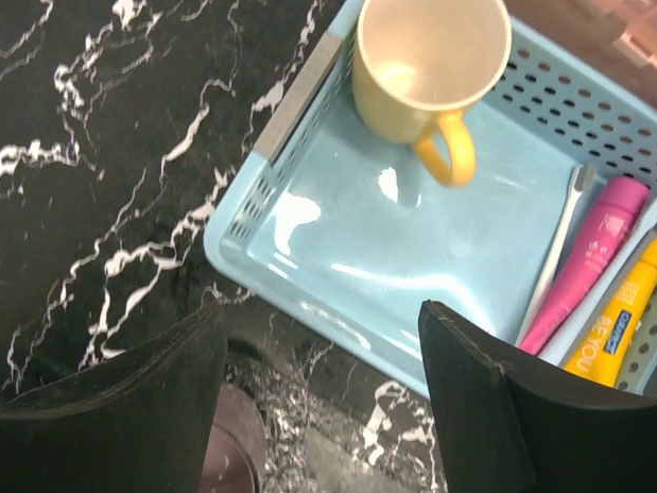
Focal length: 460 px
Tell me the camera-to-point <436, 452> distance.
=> 13.3 inches
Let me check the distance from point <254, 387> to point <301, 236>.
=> 4.5 inches
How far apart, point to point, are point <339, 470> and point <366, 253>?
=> 6.2 inches
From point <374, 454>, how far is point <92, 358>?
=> 8.4 inches
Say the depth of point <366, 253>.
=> 13.2 inches
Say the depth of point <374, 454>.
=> 13.1 inches
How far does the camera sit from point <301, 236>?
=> 13.1 inches
